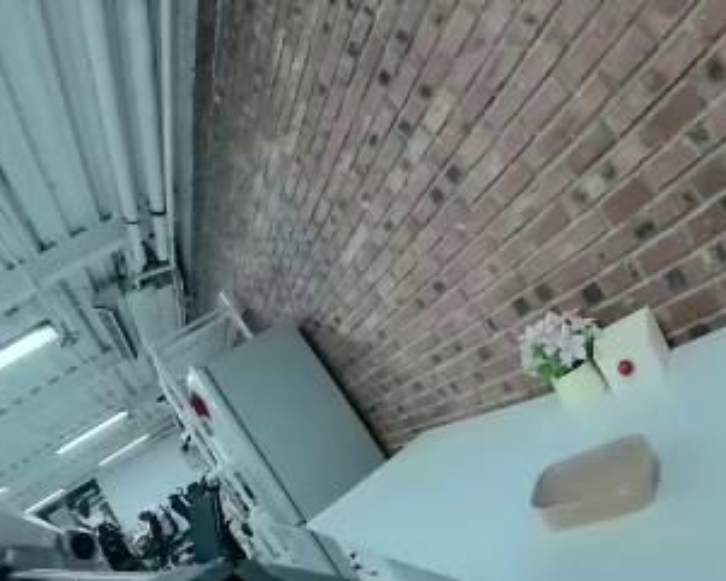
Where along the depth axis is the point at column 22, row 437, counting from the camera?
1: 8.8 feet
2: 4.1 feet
1
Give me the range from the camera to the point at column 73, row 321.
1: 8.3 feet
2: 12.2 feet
1
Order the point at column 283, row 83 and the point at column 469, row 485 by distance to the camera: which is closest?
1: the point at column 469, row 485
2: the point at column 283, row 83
1
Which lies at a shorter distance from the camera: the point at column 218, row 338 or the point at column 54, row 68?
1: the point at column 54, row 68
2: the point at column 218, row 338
1
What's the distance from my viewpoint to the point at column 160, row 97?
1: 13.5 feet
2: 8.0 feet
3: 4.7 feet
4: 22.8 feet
3
